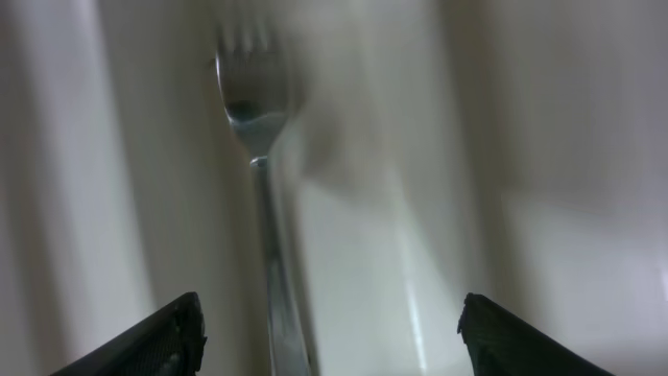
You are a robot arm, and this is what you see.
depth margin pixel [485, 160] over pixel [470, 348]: 2.2 inches
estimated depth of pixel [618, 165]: 5.7 inches
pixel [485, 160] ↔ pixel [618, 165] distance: 2.3 inches
